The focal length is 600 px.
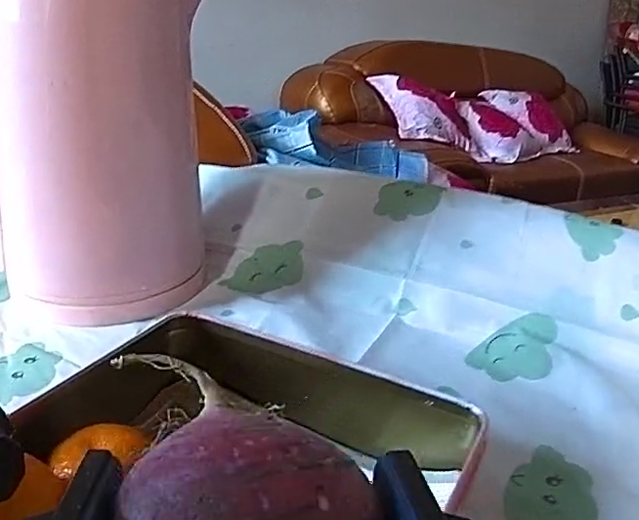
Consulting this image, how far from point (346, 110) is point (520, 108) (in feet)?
3.206

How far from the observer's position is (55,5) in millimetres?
282

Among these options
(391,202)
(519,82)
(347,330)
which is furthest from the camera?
(519,82)

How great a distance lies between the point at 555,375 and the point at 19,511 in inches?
11.11

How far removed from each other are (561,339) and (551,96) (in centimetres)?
336.8

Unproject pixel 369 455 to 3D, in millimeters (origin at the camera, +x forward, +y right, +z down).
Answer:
(255, 23, 86)

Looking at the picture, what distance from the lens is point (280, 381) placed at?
0.860 feet

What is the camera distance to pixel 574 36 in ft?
12.238

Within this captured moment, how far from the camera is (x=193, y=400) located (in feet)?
0.896

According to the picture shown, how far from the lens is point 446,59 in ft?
9.554

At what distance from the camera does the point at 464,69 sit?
9.681 feet

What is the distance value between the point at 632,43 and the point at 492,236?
4090 mm

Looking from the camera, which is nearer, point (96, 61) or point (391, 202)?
point (96, 61)

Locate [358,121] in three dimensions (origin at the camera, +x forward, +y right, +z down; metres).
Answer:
(2.485, 0.169, -0.581)

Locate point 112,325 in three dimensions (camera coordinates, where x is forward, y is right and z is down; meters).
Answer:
(0.345, -0.124, 0.039)

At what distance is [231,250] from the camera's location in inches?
17.07

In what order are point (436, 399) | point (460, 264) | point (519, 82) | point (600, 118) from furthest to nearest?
1. point (600, 118)
2. point (519, 82)
3. point (460, 264)
4. point (436, 399)

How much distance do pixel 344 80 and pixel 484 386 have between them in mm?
2376

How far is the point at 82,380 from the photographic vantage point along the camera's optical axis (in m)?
0.219

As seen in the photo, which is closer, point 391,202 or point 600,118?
point 391,202

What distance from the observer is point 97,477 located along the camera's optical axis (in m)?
0.099

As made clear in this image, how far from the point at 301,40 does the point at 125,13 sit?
2.577 meters

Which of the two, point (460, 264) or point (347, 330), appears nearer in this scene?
point (347, 330)
